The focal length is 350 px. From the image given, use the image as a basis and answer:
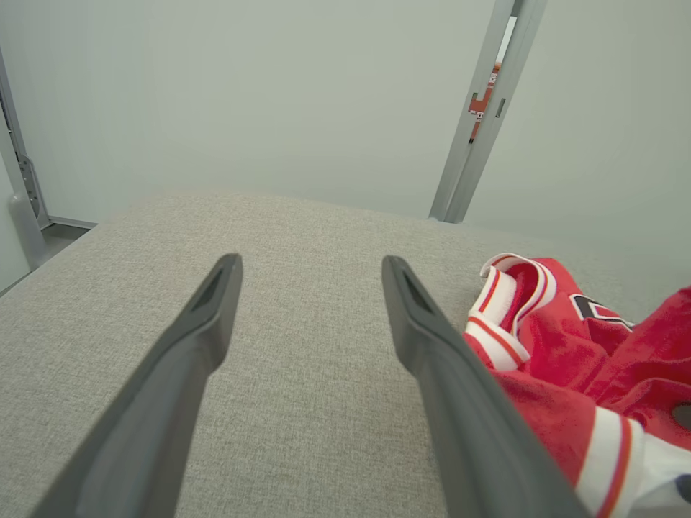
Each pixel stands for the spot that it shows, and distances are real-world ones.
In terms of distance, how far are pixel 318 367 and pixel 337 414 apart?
3.4 cm

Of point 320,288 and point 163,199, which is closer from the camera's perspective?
point 320,288

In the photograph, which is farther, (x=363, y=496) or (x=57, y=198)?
(x=57, y=198)

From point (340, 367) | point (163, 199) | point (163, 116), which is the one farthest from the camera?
point (163, 116)

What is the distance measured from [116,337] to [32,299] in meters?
0.10

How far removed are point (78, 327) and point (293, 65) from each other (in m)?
0.59

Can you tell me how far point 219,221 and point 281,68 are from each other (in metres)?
0.41

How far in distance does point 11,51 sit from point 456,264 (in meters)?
0.94

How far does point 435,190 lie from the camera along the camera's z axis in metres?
0.77

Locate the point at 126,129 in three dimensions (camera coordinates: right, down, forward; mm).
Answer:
(-476, -283, 700)

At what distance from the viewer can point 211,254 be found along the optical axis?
0.33 meters

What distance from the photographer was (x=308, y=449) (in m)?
0.20

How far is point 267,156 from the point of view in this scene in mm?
730

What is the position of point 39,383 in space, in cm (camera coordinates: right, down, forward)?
(-18.9, 7.8, 19.4)

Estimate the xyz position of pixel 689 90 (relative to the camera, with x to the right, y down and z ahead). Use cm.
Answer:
(60.5, -29.7, 64.9)

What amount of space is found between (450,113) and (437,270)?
17.63 inches

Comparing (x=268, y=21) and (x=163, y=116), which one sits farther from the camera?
(x=163, y=116)

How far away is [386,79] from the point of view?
0.65 m

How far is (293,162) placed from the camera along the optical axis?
29.01 inches

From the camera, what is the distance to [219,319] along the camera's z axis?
7.8 centimetres

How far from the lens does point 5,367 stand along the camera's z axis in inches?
7.81

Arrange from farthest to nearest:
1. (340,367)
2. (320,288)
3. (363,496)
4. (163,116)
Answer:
(163,116), (320,288), (340,367), (363,496)

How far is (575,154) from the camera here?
2.350ft
